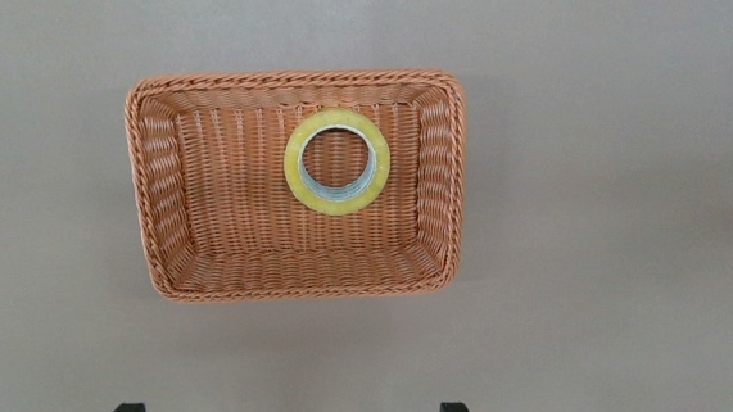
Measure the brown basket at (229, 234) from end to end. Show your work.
True size ≈ 34.0 cm
Edge pixels: (136, 190), (462, 179)
Size in the image = √((462 - 136)² + (190 - 179)²) = 326 px
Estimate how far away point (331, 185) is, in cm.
58.1
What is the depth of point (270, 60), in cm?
54.4
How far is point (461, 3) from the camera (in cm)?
53.6
